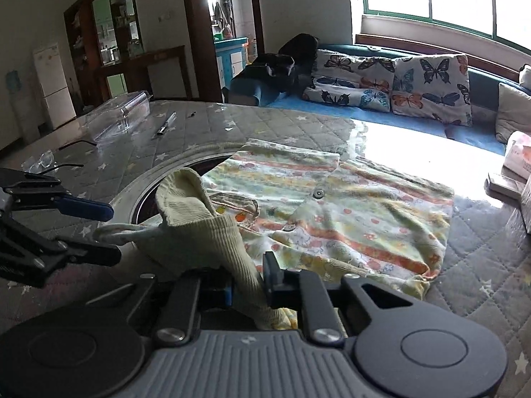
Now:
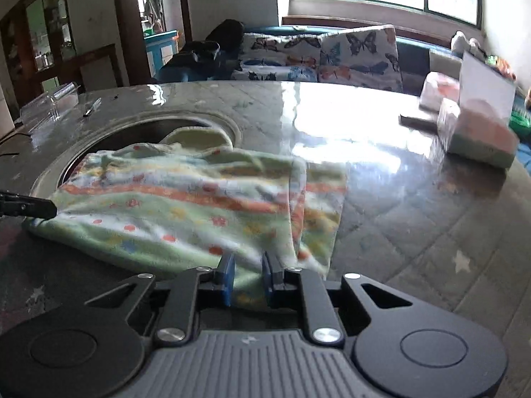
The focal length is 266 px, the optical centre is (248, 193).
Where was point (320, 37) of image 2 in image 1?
[394, 61]
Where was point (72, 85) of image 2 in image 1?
[144, 94]
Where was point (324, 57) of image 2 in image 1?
[397, 83]
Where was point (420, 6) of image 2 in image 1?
[489, 32]
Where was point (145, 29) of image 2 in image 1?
[215, 33]
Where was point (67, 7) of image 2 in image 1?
[135, 4]
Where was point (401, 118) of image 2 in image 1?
[489, 183]
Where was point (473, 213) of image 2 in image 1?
out of view
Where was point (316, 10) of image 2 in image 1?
[388, 30]
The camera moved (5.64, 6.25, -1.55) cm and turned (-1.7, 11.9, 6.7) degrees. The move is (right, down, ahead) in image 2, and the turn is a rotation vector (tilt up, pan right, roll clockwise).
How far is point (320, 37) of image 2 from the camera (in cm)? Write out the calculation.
In image 1: (394, 61)
Lens distortion: too large to triangulate
Depth by eye ≈ 157.9 cm
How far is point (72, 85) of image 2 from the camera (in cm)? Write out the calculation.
In image 1: (144, 94)
Lens distortion: too large to triangulate
Depth by eye ≈ 59.7 cm
